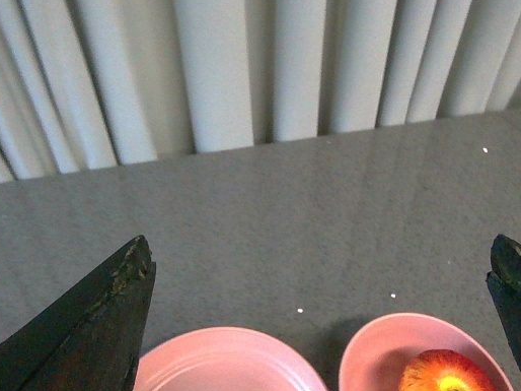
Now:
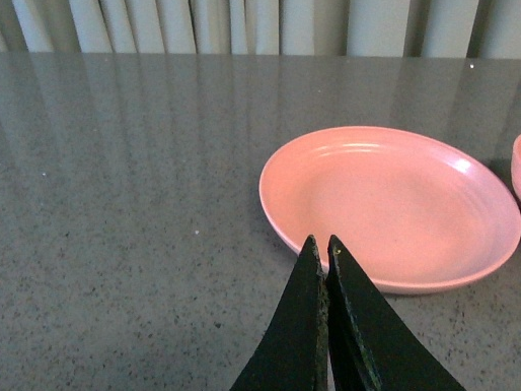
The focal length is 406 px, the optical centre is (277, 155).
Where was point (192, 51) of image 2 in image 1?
[7, 178]
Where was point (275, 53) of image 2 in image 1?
[112, 164]
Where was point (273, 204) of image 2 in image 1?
out of view
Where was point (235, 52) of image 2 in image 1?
[63, 171]
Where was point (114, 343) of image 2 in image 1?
out of view
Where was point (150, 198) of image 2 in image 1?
out of view
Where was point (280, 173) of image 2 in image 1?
out of view
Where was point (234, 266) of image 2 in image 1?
out of view
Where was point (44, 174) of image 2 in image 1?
out of view
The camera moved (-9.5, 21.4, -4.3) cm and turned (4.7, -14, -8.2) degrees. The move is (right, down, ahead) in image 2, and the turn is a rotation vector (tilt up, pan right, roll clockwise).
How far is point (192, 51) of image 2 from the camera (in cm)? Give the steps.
Match in image 1: (7, 178)
Lens distortion: small
With the camera's turn undone = (7, 178) rotated by (-4.7, 14, 8.2) degrees = (129, 179)
Parallax in y = 179 - 51 = 128 px
Pixels from centre = 179 - 155 = 24 px
Depth = (focal length · move down - pixels from centre · move ahead) / parallax = (406 · 21.4 - 24 · (-4.3)) / 128 = (8688.4 - (-103.2)) / 128 = 8791.6 / 128 = 68.7 cm
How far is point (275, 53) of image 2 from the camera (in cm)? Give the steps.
Match in image 1: (112, 164)
Lens distortion: small
With the camera's turn undone = (112, 164) rotated by (-4.7, 14, 8.2) degrees = (217, 180)
Parallax in y = 180 - 53 = 127 px
Pixels from centre = 180 - 155 = 25 px
Depth = (focal length · move down - pixels from centre · move ahead) / parallax = (406 · 21.4 - 25 · (-4.3)) / 127 = (8688.4 - (-107.5)) / 127 = 8795.9 / 127 = 69.3 cm
